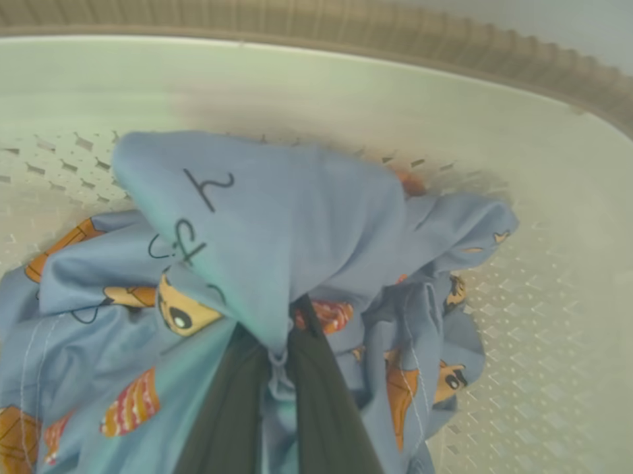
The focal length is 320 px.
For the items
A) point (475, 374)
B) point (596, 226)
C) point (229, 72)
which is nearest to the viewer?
point (229, 72)

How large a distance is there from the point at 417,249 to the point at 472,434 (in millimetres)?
119

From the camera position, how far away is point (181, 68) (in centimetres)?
7.3

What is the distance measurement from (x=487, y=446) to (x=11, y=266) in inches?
9.33

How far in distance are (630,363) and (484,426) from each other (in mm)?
77

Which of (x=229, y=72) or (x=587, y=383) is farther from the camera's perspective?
(x=587, y=383)

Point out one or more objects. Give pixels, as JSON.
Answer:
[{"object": "clothes", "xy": [274, 210]}]

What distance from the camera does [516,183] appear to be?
0.371 feet

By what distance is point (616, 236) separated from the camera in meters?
0.108

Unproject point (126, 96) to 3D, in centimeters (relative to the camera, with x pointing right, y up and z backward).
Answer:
(-4.9, 3.6, -7.8)

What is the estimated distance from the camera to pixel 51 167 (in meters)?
0.097

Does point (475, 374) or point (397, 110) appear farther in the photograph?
point (475, 374)

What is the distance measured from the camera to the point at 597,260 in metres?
0.116

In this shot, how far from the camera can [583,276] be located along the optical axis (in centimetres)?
12.1

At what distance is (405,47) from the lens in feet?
0.256

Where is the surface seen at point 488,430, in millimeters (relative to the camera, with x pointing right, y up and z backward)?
(83, -94, -164)

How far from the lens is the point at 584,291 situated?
12.3 cm

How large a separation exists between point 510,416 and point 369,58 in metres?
0.165
